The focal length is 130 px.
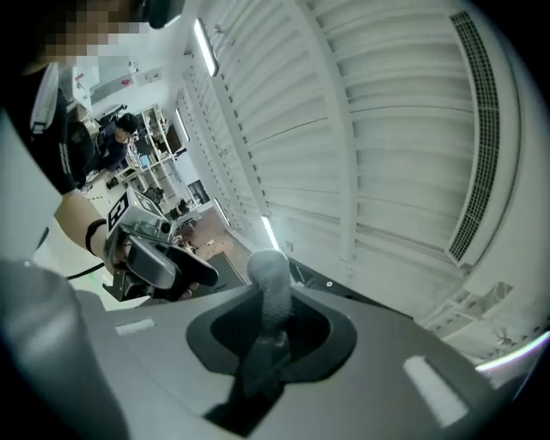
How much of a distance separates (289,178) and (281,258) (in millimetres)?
1760

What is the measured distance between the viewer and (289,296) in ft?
0.303

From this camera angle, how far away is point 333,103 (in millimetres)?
724

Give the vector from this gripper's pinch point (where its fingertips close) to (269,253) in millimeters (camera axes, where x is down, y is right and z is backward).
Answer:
(-24, 2, -3)

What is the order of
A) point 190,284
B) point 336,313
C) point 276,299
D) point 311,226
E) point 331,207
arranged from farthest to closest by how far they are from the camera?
1. point 311,226
2. point 331,207
3. point 190,284
4. point 276,299
5. point 336,313

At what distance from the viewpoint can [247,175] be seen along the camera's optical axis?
2.249m

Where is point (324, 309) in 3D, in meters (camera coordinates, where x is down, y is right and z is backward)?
(0.054, 0.029, -0.066)

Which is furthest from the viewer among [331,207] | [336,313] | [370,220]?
[331,207]

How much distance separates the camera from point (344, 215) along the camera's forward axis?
47.03 inches

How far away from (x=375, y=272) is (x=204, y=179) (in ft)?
18.443

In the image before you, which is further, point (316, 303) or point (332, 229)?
point (332, 229)

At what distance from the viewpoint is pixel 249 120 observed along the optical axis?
1657mm

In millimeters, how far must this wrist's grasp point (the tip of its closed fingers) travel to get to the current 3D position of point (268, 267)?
15

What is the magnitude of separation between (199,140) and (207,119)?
65.19 inches

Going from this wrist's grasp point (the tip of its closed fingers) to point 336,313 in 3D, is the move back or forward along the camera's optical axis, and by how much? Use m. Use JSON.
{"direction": "back", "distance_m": 0.046}

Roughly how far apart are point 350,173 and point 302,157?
2.044 ft

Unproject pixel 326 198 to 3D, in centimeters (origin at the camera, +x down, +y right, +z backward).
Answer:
(-24.8, 59.1, -144.2)

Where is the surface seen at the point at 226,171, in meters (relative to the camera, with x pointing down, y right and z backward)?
(-1.360, -1.383, -3.425)

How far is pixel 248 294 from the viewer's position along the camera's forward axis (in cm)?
8.3

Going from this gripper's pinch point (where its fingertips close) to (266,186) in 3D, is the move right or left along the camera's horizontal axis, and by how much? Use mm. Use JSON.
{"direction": "left", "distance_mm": 146}

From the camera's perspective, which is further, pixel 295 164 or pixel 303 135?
pixel 295 164

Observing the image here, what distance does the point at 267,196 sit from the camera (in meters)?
2.442

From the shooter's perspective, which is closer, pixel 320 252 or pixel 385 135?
pixel 385 135

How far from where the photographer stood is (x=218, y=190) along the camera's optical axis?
4.932 m

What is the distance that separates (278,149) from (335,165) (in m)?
0.806

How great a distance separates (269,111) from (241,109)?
65.9cm

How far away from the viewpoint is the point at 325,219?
1.632 metres
